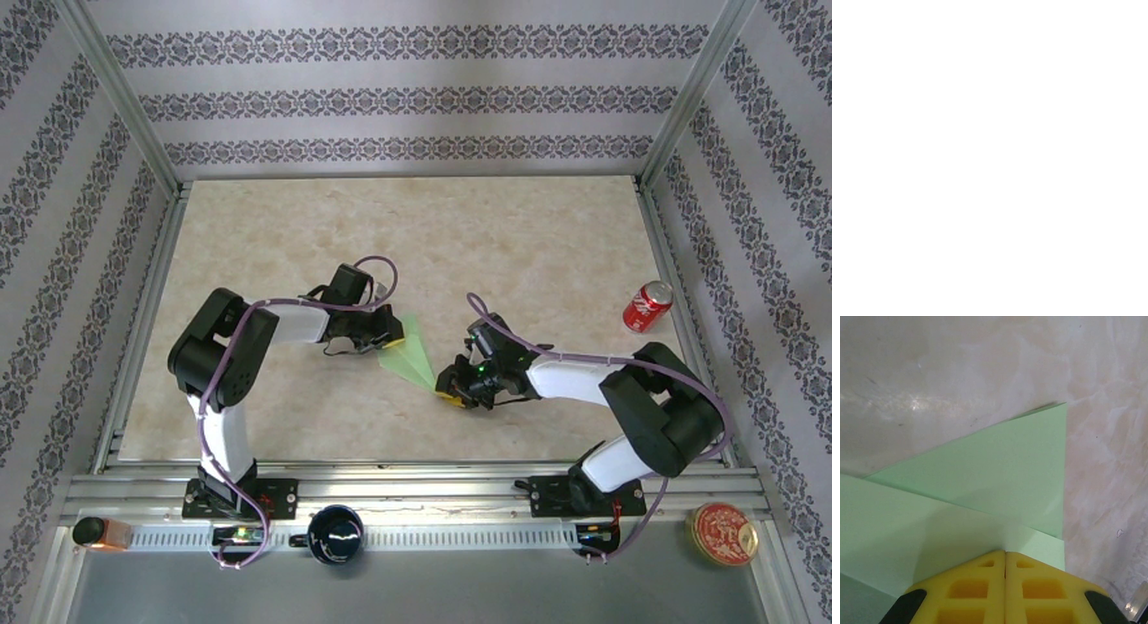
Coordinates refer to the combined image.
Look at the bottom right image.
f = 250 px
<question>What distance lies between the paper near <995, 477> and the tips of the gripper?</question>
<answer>1.4 inches</answer>
